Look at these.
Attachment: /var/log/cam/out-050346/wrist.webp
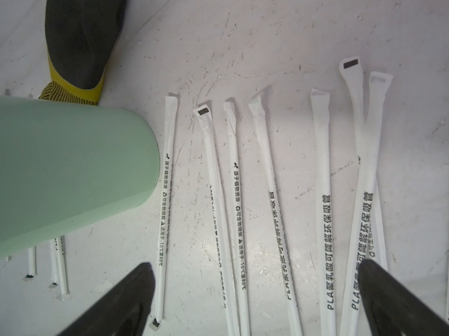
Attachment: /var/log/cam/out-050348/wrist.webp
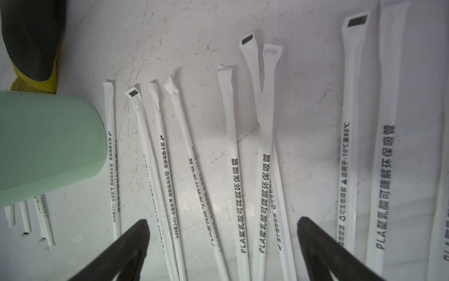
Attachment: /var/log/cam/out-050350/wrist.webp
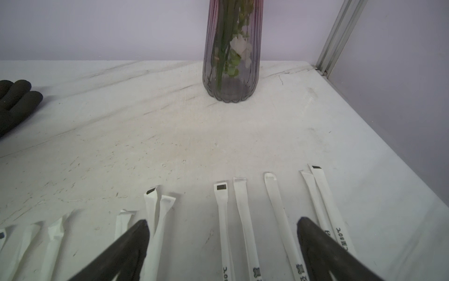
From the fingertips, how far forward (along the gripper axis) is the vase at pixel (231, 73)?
20.3 centimetres
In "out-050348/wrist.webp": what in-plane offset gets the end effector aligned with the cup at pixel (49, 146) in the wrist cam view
Left by 16.5 centimetres; up by 1.4 centimetres
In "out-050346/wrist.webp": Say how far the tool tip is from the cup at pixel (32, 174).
14.0 centimetres
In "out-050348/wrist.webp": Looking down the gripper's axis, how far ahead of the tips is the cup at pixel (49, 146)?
6.6 centimetres
